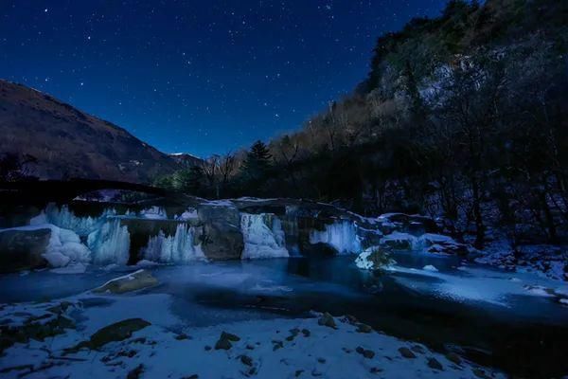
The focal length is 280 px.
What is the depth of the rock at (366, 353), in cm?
387.6
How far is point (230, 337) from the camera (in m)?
4.320
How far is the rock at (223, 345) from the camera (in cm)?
399.2
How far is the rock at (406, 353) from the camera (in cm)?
391.7
